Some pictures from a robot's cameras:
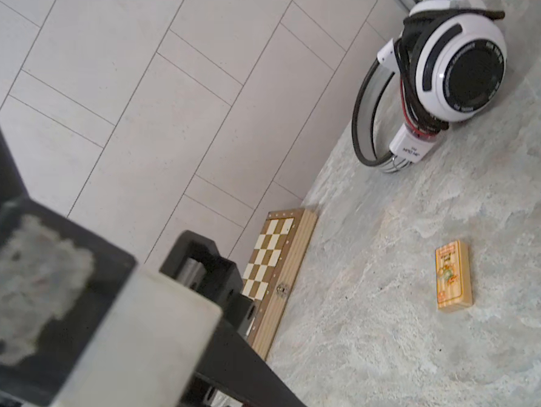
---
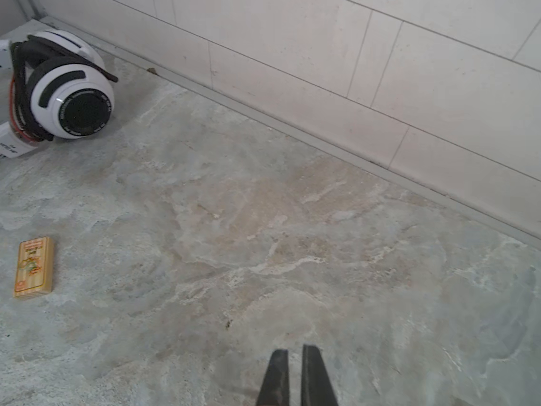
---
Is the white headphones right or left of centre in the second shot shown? left
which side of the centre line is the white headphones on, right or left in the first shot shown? right
